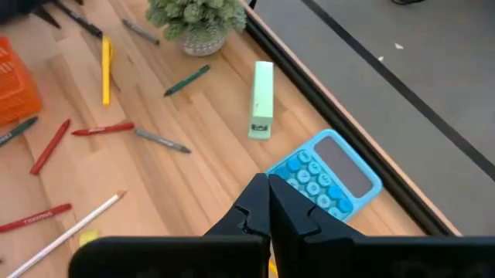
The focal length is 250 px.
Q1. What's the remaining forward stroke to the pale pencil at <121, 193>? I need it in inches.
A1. Approx. 7.4 in

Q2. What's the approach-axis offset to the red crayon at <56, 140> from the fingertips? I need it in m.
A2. Approx. 0.236 m

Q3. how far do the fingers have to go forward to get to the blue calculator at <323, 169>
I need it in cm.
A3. Approx. 20.6 cm

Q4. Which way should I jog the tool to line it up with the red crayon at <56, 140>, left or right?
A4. Left

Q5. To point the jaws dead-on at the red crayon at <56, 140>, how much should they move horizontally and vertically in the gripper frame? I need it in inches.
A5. 11.1 in left and 2.7 in down

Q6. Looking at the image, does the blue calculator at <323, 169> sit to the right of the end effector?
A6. Yes

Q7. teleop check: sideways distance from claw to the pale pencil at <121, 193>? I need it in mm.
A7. 175 mm left

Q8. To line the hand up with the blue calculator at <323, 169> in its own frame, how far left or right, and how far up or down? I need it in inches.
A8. 3.7 in right and 3.9 in down

